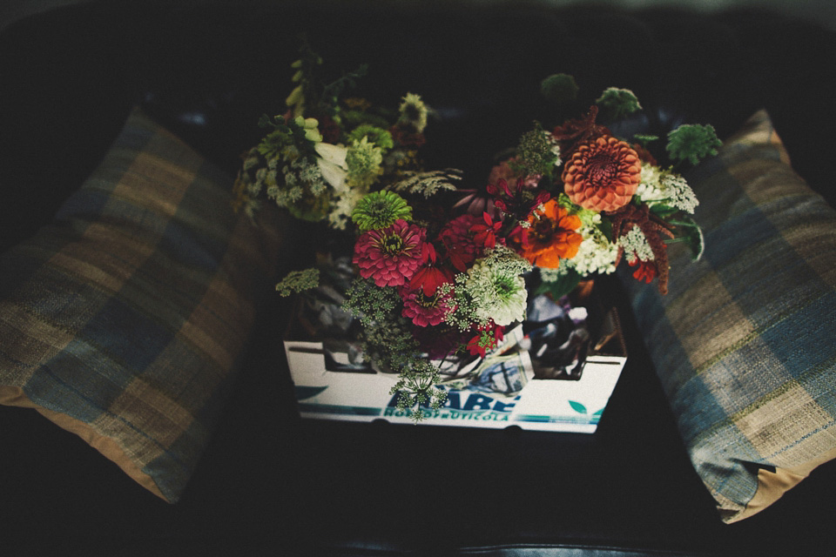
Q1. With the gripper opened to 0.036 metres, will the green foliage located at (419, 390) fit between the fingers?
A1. No

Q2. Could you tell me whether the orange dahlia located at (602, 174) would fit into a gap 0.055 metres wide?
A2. No

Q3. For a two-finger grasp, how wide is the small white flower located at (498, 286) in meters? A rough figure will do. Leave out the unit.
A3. 0.08

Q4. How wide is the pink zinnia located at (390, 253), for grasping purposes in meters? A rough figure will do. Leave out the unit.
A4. 0.08

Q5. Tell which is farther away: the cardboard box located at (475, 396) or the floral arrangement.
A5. cardboard box

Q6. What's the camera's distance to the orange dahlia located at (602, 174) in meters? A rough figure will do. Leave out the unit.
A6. 0.52

